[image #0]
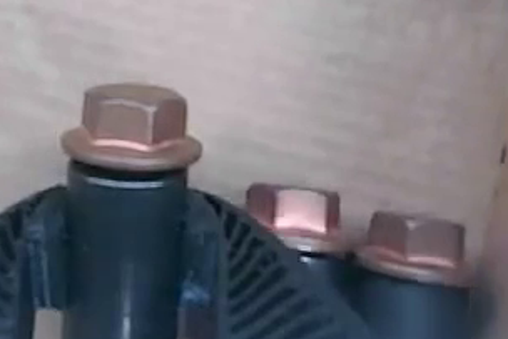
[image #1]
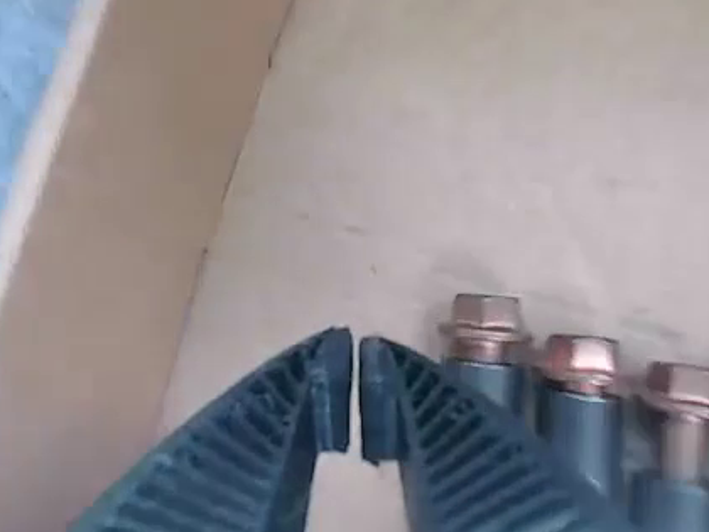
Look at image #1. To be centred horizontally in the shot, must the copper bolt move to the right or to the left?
Left

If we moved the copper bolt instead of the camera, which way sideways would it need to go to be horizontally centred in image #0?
Right

